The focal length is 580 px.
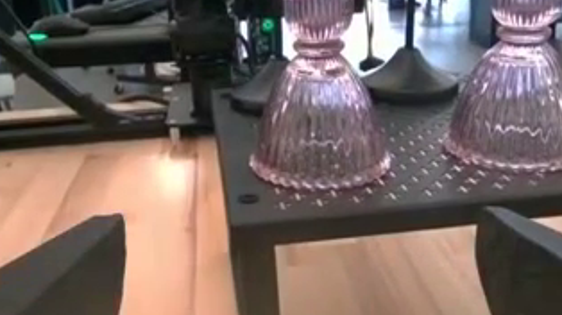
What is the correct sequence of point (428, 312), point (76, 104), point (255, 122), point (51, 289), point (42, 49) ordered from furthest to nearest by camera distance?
point (42, 49) → point (76, 104) → point (428, 312) → point (255, 122) → point (51, 289)

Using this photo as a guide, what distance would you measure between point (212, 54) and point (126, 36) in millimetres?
498

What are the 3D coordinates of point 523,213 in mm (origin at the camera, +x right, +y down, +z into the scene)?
(103, 24, 254)

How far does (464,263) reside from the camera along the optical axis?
0.447 meters

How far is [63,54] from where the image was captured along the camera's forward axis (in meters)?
1.147

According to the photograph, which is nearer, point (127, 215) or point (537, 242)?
point (537, 242)

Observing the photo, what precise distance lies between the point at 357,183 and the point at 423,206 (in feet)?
0.103

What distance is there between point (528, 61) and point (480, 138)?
0.042 metres

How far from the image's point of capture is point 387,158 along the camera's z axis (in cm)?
27.8

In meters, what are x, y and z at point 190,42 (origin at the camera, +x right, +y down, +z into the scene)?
(-0.111, -0.141, 0.702)

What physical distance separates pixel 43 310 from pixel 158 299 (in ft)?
1.164

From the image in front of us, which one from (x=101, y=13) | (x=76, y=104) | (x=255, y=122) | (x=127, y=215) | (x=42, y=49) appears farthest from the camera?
(x=101, y=13)

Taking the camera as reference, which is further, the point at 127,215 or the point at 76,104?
the point at 76,104

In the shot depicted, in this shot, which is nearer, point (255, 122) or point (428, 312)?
point (255, 122)

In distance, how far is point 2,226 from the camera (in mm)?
527

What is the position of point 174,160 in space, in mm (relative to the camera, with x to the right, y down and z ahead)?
(-123, 3, 664)

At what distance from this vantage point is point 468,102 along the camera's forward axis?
29.0cm

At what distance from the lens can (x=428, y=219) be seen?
0.248 metres

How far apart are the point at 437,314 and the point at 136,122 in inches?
18.62

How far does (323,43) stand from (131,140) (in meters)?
0.507

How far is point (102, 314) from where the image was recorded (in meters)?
0.093

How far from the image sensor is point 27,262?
0.266 ft

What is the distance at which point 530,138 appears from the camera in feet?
0.895
